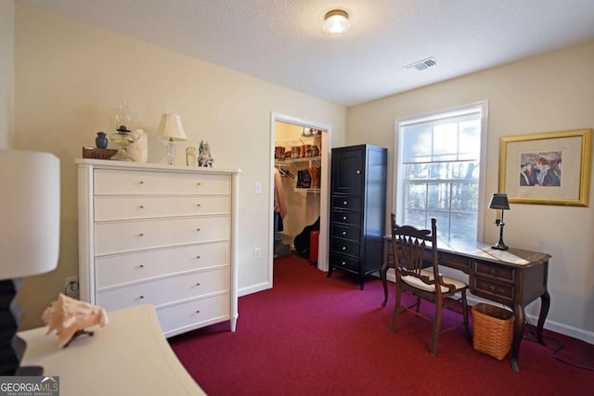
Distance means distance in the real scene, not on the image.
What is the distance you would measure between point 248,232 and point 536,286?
2.63 meters

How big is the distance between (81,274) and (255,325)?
1393mm

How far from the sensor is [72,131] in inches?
79.6

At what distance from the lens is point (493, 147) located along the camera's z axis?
106 inches

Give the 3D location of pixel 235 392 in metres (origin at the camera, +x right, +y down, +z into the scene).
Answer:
(-0.37, 1.18, 1.62)

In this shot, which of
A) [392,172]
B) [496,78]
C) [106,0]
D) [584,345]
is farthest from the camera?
[392,172]

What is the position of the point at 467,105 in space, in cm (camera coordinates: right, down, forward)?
(182, -99, 285)

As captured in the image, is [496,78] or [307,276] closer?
[496,78]

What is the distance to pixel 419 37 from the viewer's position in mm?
2150

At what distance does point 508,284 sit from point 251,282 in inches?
94.2

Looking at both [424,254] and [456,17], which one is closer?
[456,17]

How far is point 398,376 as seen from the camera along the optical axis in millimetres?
1788

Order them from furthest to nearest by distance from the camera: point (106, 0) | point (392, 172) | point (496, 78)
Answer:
point (392, 172), point (496, 78), point (106, 0)

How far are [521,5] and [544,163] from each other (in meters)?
1.37

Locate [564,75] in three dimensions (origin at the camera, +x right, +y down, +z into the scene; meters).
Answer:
(2.30, -1.05, 2.29)

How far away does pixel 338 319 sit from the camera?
2539mm

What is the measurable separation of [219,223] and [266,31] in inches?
61.8

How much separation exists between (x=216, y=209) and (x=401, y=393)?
5.84 ft

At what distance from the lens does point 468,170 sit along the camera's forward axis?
293 cm

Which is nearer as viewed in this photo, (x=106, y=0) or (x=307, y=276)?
(x=106, y=0)

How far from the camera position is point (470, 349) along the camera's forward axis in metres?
2.10

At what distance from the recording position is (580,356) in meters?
2.00

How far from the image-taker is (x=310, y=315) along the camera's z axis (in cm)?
260
